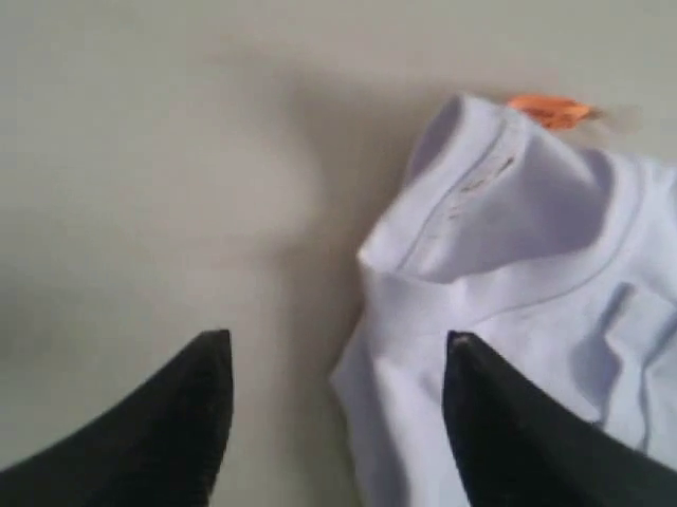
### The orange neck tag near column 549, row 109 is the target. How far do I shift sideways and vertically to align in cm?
right 8.0, up 4.5

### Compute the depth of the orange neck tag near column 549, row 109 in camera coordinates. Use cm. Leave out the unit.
20.1

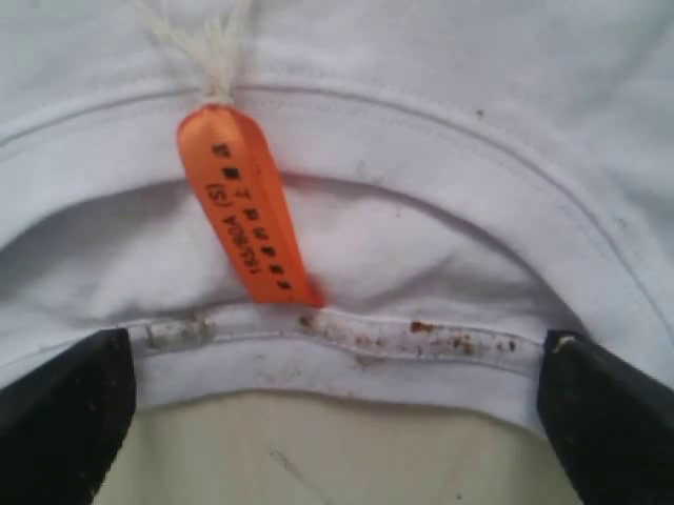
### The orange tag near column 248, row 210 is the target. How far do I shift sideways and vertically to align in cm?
left 2.0, up 3.7

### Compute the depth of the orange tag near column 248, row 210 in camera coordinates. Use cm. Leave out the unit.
10.8

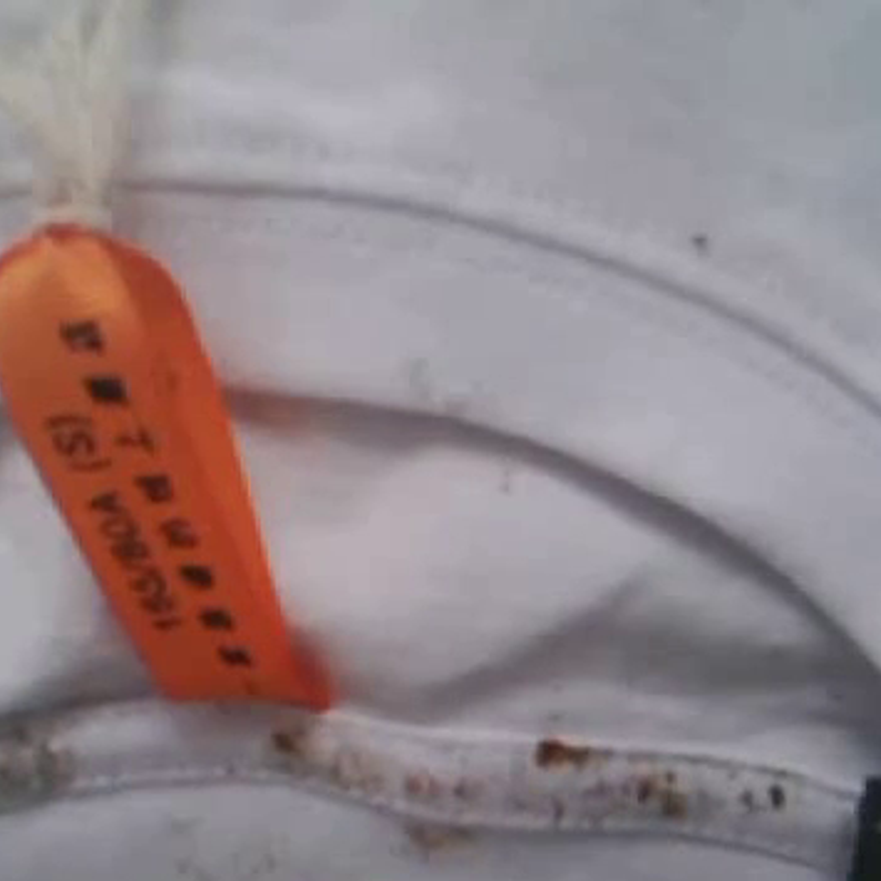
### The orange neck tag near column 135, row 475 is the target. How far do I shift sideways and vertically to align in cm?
left 2.2, up 4.0

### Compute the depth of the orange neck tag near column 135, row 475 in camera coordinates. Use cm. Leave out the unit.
10.7

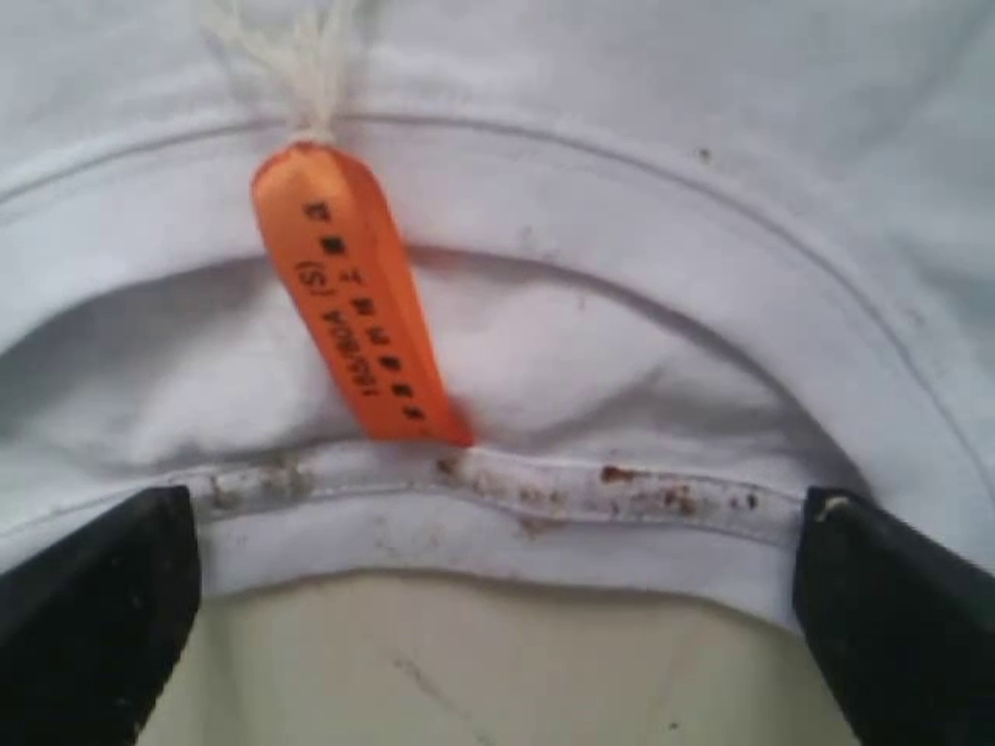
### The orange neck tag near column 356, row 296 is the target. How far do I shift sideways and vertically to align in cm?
left 2.1, up 4.0

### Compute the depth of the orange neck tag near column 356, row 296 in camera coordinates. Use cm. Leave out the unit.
10.7

